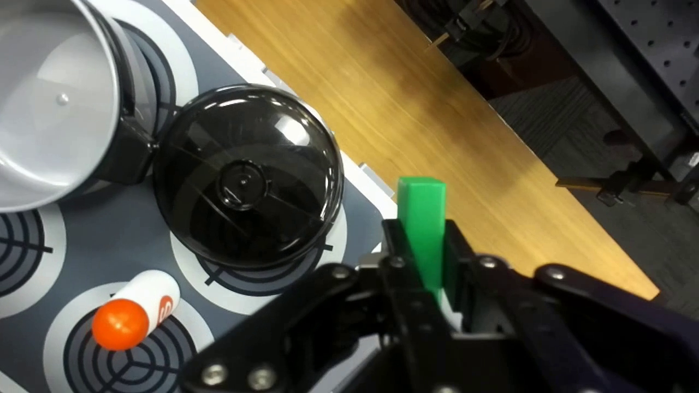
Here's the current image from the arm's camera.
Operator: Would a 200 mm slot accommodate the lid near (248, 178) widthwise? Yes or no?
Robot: Yes.
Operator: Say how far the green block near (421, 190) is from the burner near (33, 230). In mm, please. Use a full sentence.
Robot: The distance from the green block near (421, 190) to the burner near (33, 230) is 256 mm.
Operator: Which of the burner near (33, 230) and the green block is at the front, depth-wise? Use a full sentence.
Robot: Of the two, the burner near (33, 230) and the green block, the one nearest the camera is the green block.
